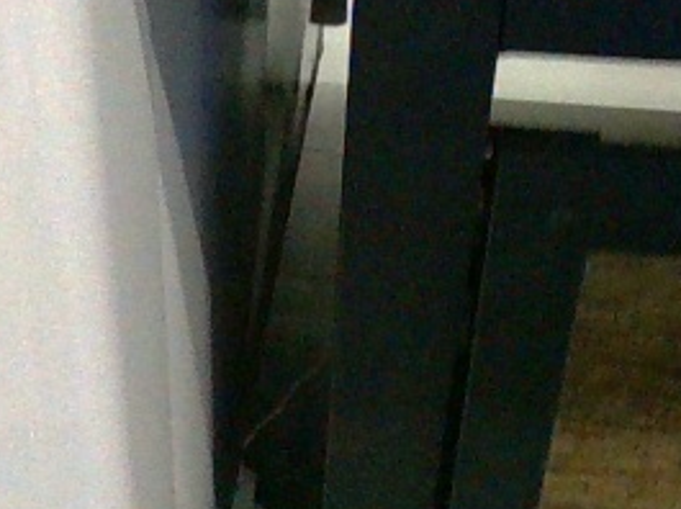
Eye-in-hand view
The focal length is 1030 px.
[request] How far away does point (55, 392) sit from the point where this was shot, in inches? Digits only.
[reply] 10.0
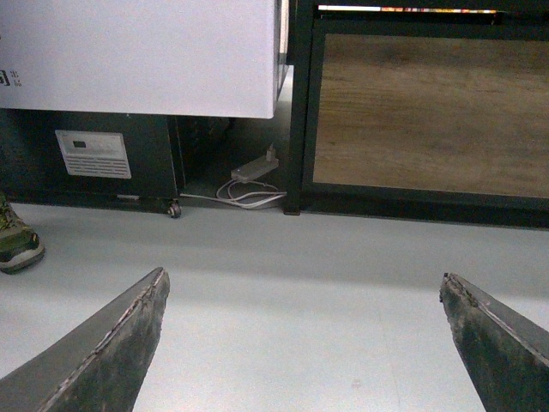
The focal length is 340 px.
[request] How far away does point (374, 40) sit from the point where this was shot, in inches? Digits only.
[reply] 32.7
